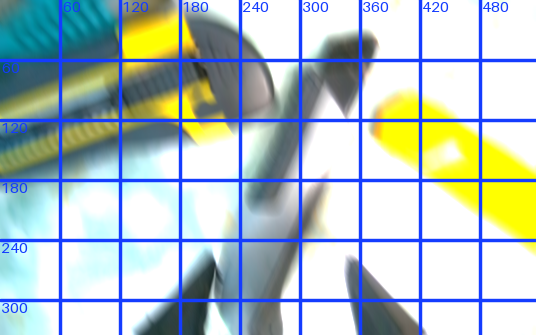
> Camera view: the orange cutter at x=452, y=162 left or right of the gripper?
Right
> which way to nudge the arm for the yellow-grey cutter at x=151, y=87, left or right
Left
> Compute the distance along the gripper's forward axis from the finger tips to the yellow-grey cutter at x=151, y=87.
About 0.4 inches
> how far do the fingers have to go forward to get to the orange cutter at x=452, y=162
About 0.3 inches
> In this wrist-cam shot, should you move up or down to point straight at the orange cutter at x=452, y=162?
Up
